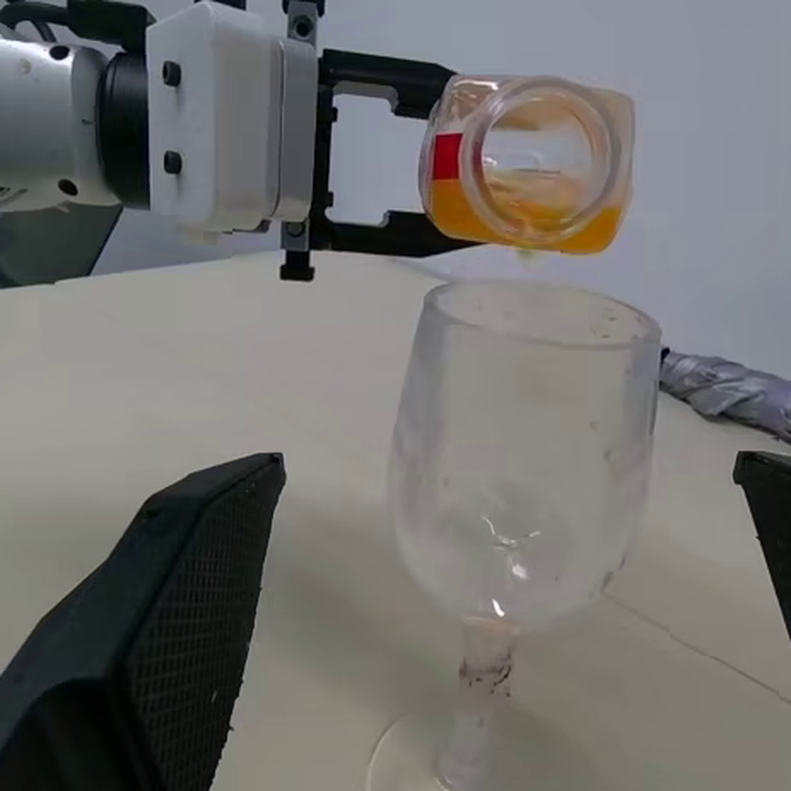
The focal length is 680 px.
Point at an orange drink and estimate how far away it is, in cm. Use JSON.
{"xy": [520, 212], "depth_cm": 17.6}
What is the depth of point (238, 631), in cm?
8.3
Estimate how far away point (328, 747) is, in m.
0.246
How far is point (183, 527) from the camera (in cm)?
7.2
